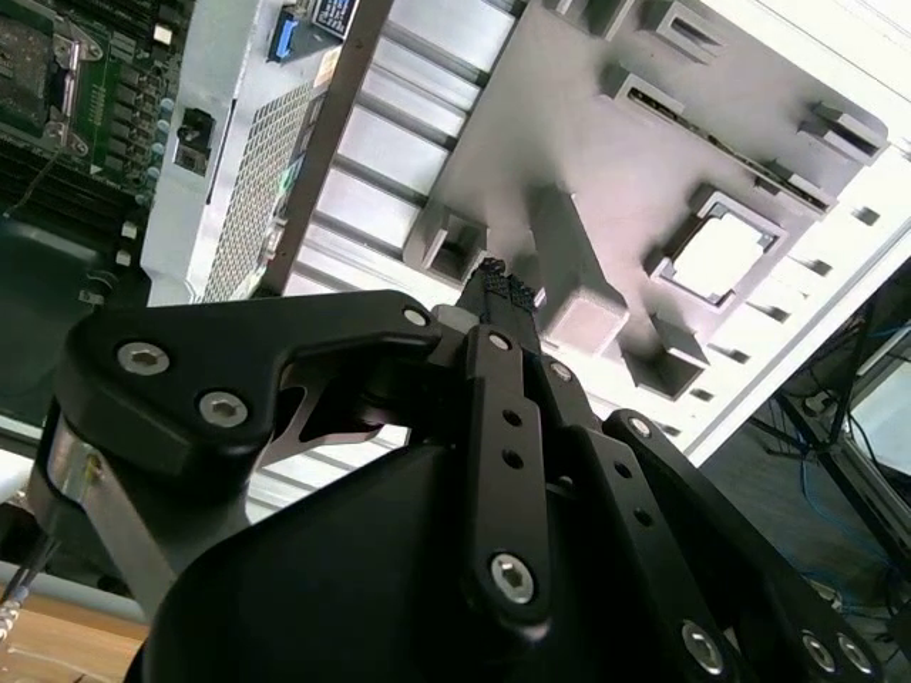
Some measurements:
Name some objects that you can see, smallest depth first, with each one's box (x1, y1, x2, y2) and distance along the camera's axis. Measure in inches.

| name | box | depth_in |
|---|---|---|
| green circuit board | [0, 0, 185, 199] | 12.1 |
| gray plastic assembly board | [430, 0, 885, 360] | 12.4 |

